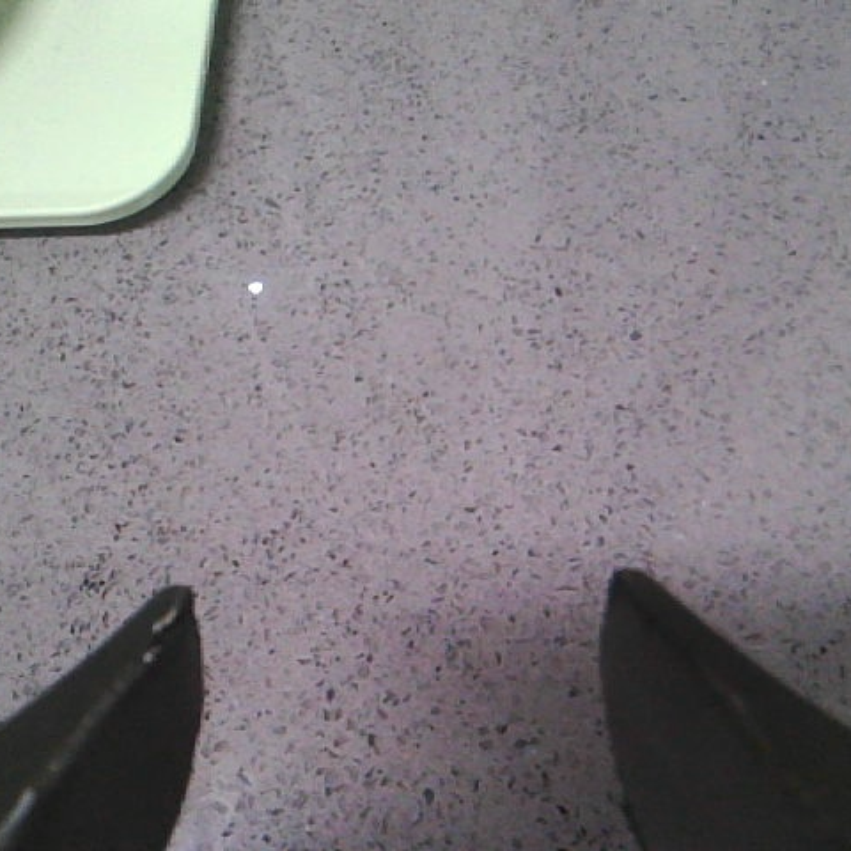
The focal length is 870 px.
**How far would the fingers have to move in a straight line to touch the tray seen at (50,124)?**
0.266 m

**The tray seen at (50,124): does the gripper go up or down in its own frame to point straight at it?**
up

